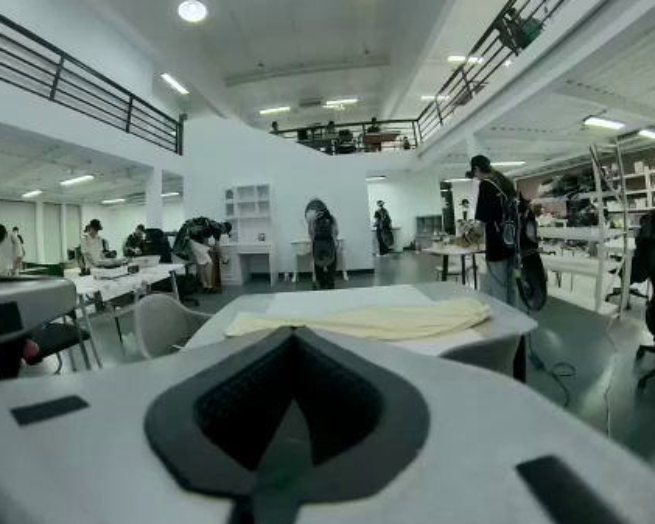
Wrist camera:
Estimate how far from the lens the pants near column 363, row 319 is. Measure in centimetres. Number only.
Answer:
90
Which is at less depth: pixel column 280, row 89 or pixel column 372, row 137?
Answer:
pixel column 372, row 137
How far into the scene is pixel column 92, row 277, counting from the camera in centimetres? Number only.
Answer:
147
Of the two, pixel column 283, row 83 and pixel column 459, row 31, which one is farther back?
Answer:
pixel column 283, row 83
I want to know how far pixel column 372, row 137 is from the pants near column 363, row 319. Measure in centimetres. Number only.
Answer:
585
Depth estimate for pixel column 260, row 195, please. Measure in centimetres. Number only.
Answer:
431
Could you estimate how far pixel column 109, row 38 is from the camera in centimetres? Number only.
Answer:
182
